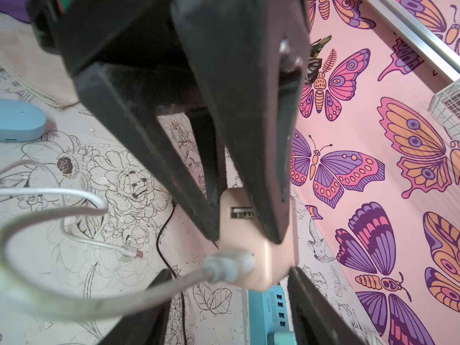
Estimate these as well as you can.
Q: Should the TCP slide left or right to align with the pale blue oval case at pixel [3, 119]?
A: left
Q: Fingertips to the pink charger adapter at pixel [257, 238], what's the distance in centimetres?
A: 3.0 centimetres
Q: If the gripper moves 9 centimetres in the direction it points, is it still short of the pale blue oval case at pixel [3, 119], or not? (yes/no)
A: yes
